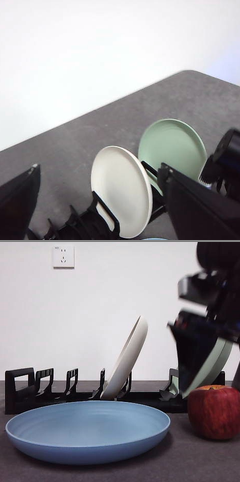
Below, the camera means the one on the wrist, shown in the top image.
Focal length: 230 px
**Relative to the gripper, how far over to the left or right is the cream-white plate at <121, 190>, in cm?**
Right: 5.0 centimeters

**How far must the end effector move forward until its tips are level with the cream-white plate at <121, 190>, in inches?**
13.4 inches

